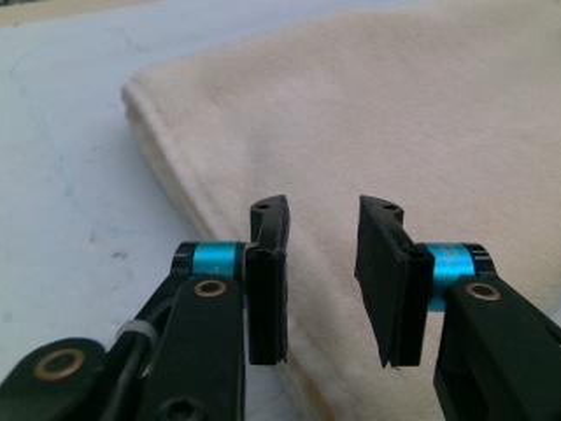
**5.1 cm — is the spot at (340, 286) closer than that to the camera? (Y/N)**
N

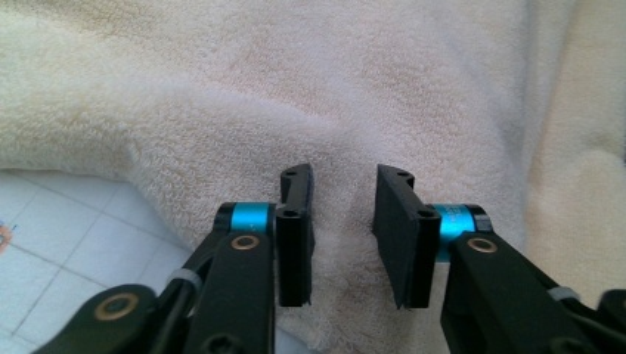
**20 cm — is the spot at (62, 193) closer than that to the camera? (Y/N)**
Y

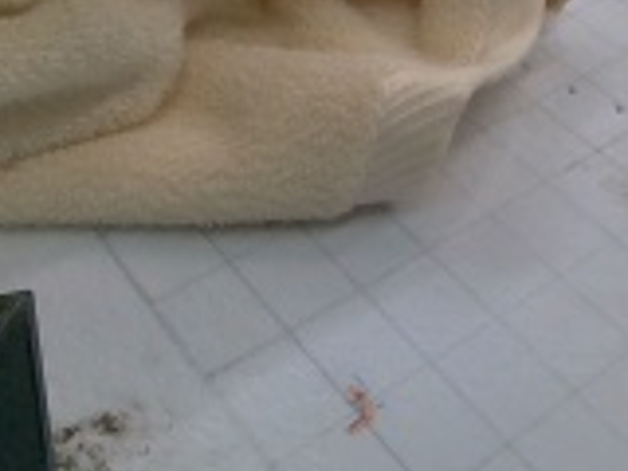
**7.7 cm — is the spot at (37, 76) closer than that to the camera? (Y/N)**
N

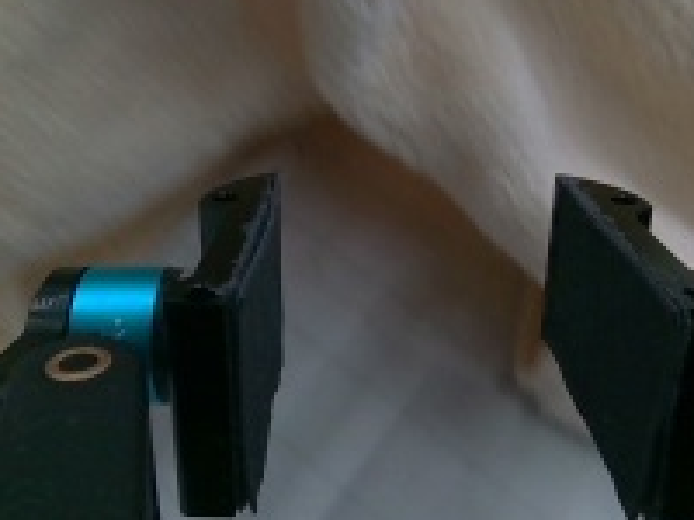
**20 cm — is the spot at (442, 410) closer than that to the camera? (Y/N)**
Y

